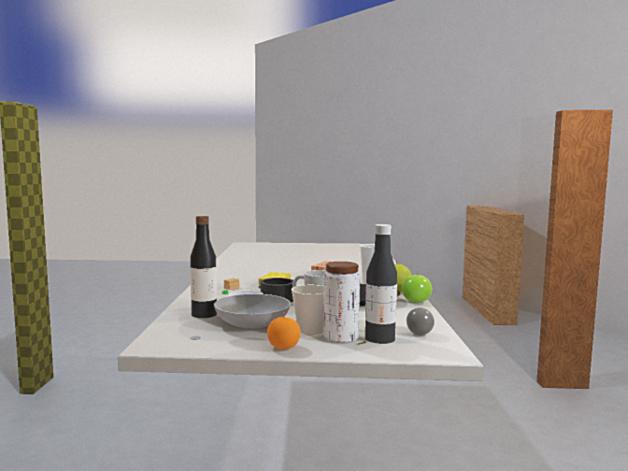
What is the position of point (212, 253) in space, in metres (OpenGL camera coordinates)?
(-0.231, -0.043, -1.175)

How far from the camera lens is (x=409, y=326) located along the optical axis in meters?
1.08

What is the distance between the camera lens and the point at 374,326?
1034 mm

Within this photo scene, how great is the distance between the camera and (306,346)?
3.316ft

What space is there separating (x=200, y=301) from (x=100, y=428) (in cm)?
129.1

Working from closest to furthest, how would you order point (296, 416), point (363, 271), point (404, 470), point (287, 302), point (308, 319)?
point (308, 319), point (287, 302), point (363, 271), point (404, 470), point (296, 416)

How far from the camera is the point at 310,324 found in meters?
1.07

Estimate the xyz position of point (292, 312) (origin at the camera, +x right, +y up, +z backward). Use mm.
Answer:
(-50, -184, -1236)

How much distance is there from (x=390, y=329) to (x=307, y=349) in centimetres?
16.8

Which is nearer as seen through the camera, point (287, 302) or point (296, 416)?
point (287, 302)

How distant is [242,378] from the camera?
8.667ft

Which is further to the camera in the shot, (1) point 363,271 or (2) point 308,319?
(1) point 363,271

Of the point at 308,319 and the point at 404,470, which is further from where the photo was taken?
the point at 404,470

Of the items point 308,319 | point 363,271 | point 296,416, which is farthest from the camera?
point 296,416

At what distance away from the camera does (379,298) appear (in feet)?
3.35

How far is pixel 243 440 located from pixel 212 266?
3.757 feet

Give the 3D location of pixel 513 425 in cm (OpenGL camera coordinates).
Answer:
(83.1, -79.7, -224.3)

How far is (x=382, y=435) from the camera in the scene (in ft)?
6.96

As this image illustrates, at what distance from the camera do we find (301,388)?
2542 mm

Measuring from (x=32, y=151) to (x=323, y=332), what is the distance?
1952 mm

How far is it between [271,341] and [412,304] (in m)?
0.48

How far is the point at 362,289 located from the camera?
142.3 cm

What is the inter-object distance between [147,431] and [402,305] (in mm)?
1340
